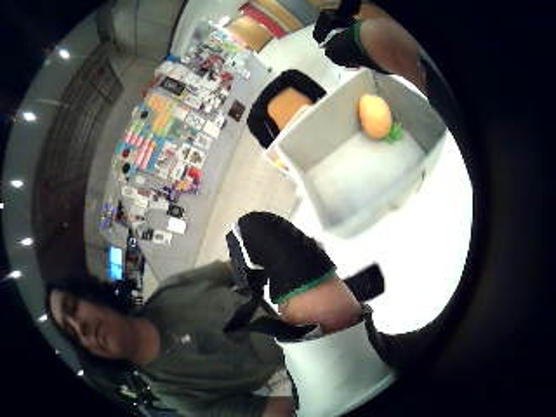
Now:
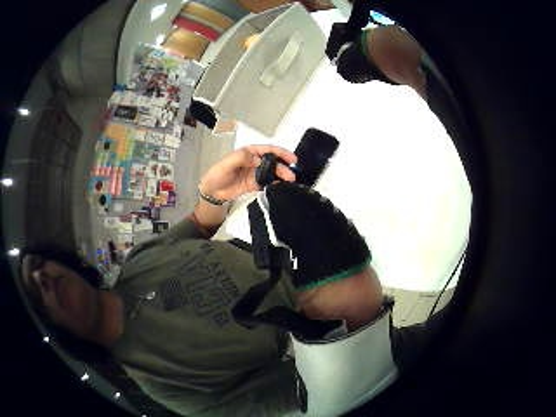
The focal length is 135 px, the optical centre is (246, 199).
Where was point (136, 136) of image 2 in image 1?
[177, 113]
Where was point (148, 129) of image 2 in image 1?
[191, 110]
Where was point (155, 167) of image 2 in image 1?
[187, 151]
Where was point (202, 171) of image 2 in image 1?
[232, 167]
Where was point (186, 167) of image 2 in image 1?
[218, 159]
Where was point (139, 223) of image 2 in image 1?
[156, 201]
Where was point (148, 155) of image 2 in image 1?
[184, 137]
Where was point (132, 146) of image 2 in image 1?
[170, 123]
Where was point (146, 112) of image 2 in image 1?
[194, 91]
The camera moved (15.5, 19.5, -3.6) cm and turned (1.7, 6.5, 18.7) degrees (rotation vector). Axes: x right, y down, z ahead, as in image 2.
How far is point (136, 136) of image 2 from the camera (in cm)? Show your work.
Same point in image 1: (177, 113)
Lens distortion: too large to triangulate
Depth by eye: about 179.4 cm
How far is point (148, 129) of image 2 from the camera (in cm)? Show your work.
Same point in image 1: (191, 110)
Lens distortion: too large to triangulate
Depth by eye: about 195.4 cm
